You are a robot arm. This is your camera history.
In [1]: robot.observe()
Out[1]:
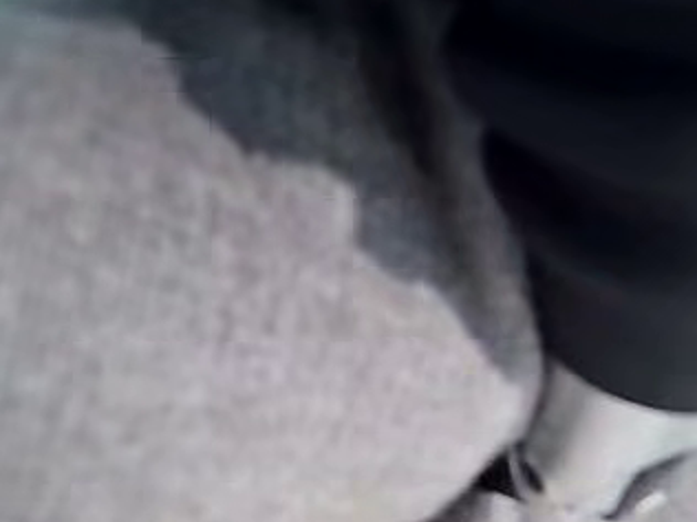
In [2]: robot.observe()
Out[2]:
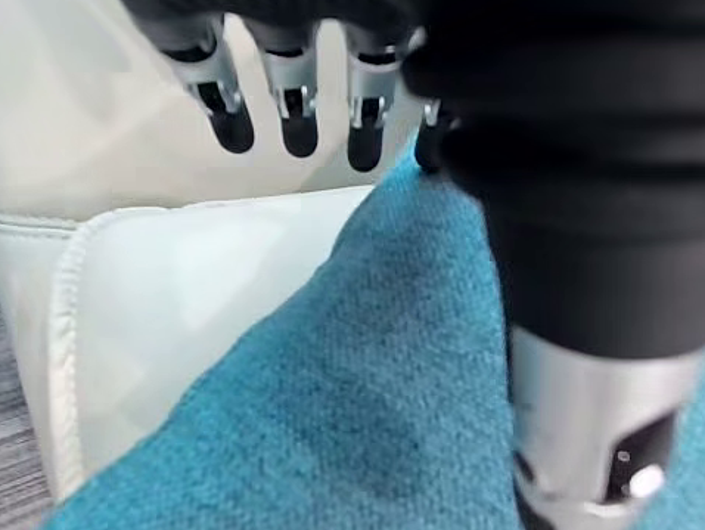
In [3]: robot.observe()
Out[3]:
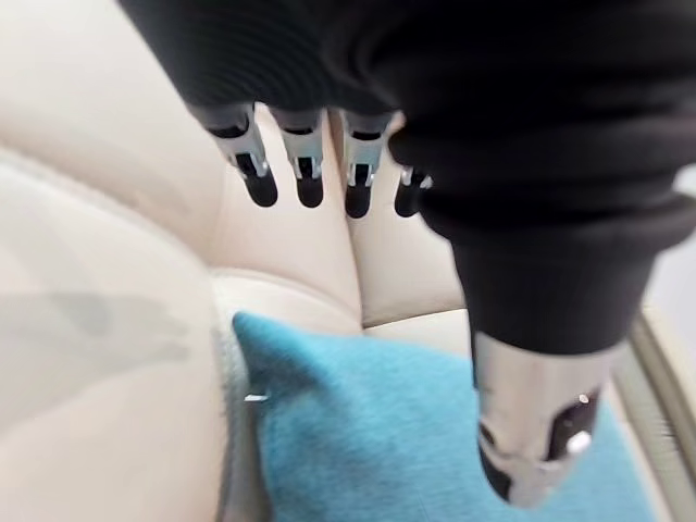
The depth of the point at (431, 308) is 45.4 centimetres.
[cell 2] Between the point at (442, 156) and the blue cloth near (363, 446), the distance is 7.0 centimetres.
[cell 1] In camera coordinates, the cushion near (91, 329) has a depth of 6.1 centimetres.
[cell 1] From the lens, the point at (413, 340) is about 6.9 centimetres away.
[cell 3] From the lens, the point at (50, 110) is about 12.8 centimetres away.
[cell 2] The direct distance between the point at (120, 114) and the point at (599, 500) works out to 22.0 centimetres.
